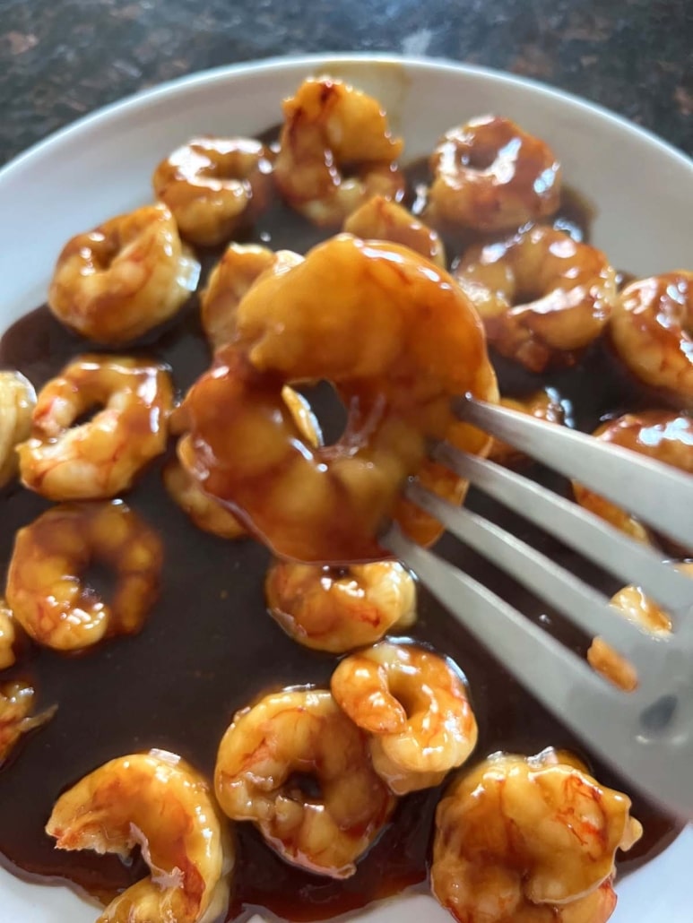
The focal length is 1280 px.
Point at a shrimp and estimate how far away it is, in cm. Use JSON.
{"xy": [372, 375], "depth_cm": 18.3}
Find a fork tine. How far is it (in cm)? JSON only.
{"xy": [538, 575], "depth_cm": 17.3}
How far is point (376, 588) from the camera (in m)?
0.22
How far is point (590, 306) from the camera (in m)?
0.24
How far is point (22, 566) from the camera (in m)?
0.23
